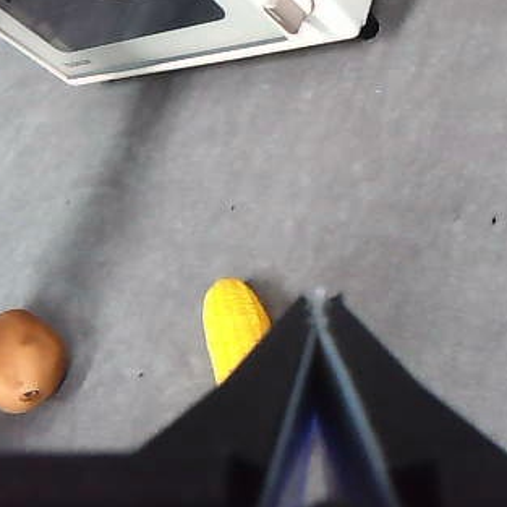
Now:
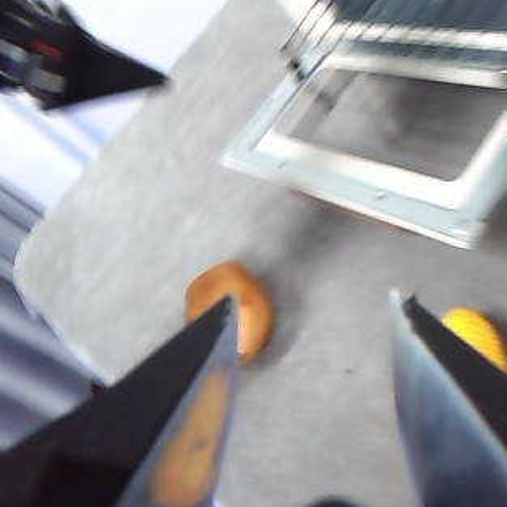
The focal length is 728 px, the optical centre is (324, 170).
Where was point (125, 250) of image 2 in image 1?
out of view
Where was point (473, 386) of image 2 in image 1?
on the gripper
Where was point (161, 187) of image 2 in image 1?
out of view
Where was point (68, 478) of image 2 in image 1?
on the gripper
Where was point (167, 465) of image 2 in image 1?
on the gripper
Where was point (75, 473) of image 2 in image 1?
on the gripper
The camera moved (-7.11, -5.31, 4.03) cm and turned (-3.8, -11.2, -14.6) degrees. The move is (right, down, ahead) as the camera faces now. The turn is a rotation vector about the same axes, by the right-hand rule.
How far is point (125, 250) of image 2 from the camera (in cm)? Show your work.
Same point in image 1: out of view, so can't triangulate
Estimated depth ~ 74.6 cm
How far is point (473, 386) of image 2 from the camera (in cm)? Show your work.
Same point in image 1: it moves with the camera, so can't triangulate
Estimated depth ~ 9.6 cm
